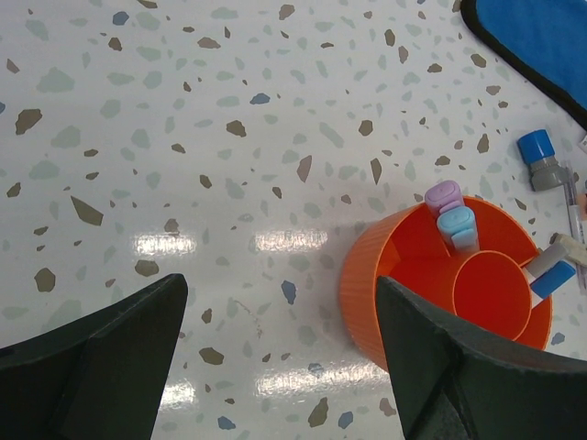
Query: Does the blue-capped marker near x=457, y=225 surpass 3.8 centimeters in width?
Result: No.
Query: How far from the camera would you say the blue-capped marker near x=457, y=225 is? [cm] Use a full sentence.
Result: The range from the camera to the blue-capped marker near x=457, y=225 is 22.7 centimeters.
